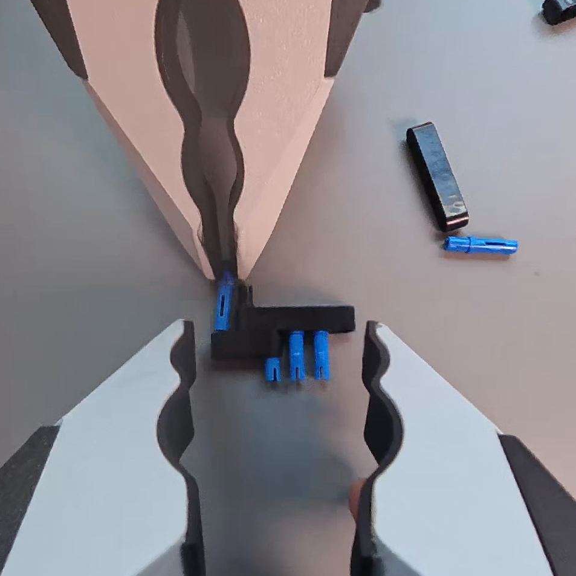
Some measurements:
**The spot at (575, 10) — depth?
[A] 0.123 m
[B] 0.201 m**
[B] 0.201 m

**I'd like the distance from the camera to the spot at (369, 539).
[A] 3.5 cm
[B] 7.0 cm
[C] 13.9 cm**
[B] 7.0 cm

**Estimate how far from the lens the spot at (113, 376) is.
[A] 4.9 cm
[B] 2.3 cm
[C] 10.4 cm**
[C] 10.4 cm

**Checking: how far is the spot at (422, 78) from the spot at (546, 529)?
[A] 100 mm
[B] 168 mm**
[B] 168 mm

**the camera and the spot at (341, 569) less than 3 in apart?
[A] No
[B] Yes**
[A] No

